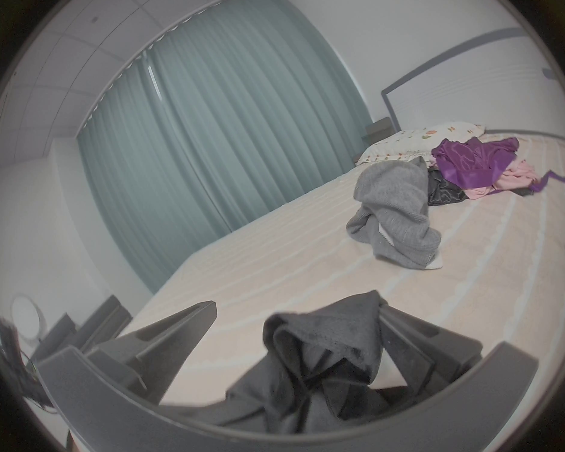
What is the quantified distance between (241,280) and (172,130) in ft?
5.22

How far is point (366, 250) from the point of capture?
26.1 cm

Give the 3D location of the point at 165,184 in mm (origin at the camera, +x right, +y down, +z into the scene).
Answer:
(-1166, -412, 1305)

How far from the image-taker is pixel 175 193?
52.68 inches

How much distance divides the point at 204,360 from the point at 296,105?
5.247 ft

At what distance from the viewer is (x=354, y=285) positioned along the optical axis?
211 mm

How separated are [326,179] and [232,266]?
1.16m

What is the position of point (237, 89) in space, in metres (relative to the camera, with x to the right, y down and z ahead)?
(-0.391, -1.189, 1.063)

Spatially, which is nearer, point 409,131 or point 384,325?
point 384,325

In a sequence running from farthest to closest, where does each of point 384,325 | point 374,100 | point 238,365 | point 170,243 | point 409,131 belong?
point 170,243 → point 374,100 → point 409,131 → point 238,365 → point 384,325

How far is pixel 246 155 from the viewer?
4.136ft

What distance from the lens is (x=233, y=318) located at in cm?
27.3

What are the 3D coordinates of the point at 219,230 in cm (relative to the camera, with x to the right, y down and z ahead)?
(-62.2, 4.6, 147.0)

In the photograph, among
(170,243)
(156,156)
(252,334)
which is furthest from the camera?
(170,243)

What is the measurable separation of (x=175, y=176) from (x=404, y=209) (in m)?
1.69

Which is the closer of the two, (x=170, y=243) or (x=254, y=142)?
(x=254, y=142)

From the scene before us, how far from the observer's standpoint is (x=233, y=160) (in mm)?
1267

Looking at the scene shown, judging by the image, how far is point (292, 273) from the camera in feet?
1.04

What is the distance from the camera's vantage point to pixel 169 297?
54.5 centimetres

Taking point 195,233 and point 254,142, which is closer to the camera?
point 254,142

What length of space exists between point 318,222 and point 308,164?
38.42 inches

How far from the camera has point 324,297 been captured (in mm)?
222

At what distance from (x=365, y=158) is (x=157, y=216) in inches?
78.96
